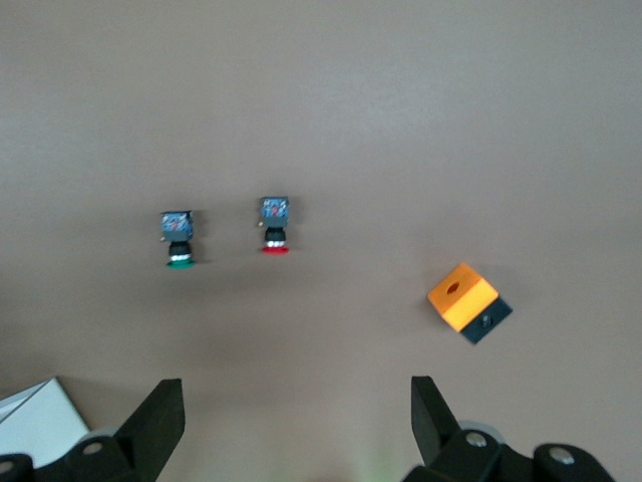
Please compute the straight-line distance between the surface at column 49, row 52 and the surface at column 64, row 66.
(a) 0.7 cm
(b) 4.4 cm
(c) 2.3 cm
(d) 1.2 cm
c
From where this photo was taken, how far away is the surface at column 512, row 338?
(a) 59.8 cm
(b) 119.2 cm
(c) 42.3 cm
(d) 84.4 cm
a
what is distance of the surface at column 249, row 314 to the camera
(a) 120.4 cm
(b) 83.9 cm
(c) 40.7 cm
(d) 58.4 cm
d
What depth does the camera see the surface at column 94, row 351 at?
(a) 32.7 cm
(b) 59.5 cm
b
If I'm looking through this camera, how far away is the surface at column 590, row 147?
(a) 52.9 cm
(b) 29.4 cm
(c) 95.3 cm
a
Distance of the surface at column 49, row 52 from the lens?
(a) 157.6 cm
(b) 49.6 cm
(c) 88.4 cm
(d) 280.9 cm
b
